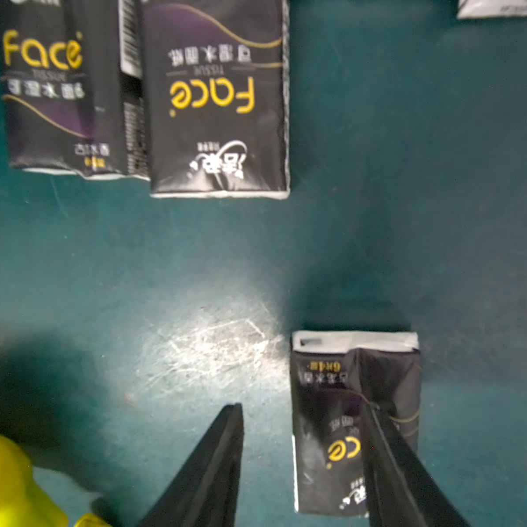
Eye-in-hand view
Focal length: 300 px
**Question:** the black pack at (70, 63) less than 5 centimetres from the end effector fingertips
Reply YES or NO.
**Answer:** NO.

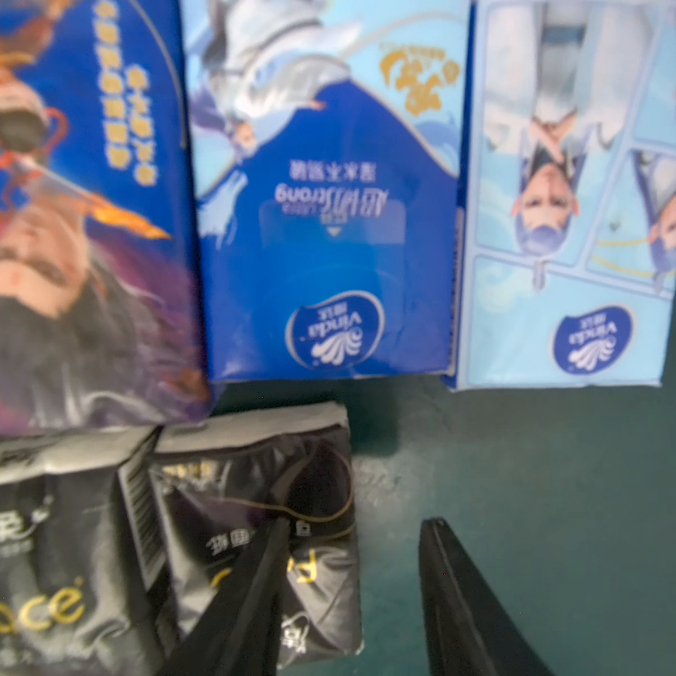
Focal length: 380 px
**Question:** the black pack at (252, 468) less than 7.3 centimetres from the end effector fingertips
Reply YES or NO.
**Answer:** YES.

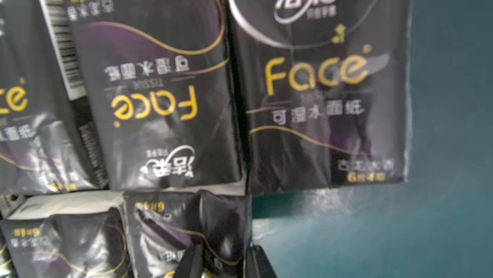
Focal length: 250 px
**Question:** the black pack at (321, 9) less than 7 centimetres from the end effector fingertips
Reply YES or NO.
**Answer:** NO.

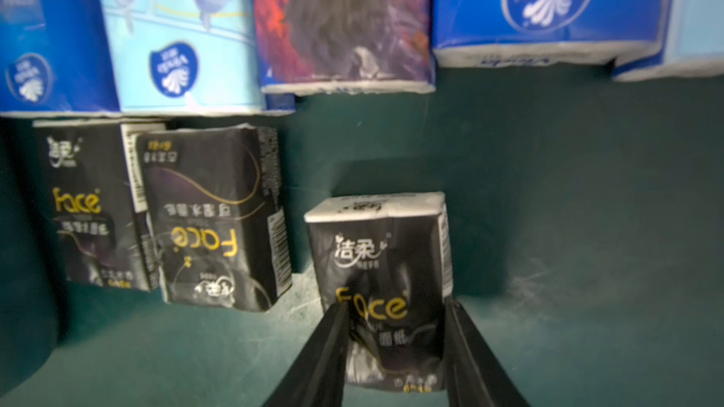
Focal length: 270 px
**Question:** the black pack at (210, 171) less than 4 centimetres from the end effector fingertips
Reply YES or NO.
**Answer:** NO.

